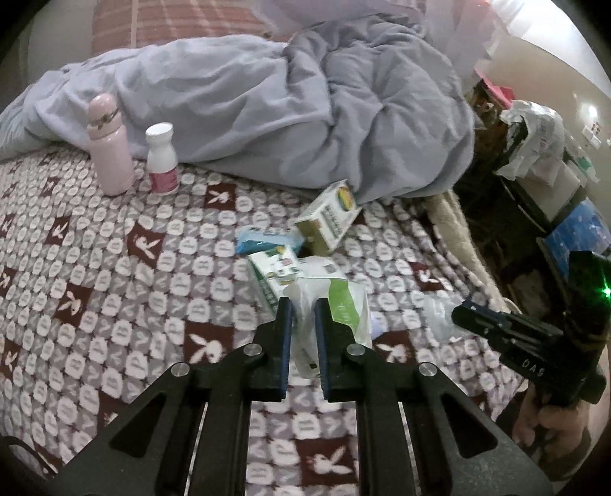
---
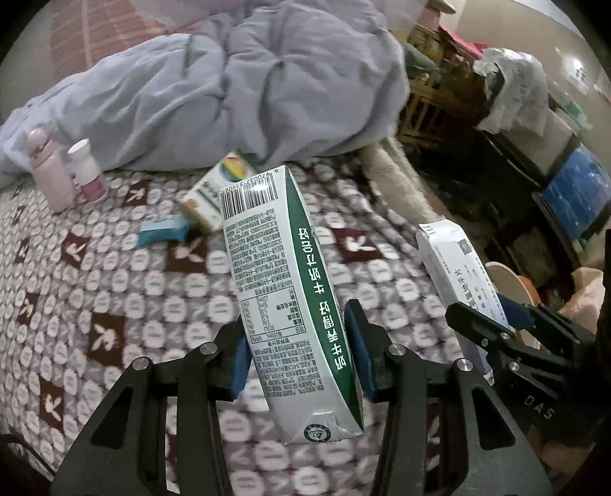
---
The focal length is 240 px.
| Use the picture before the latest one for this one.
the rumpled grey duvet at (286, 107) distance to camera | 10.8 inches |
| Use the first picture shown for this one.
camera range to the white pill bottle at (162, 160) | 10.9 inches |
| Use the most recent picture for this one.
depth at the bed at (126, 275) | 8.5 inches |
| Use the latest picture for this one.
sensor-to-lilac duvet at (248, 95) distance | 9.7 inches |
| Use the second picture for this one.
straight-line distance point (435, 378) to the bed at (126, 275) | 11.5 inches |
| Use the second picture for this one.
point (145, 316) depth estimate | 7.7 inches |
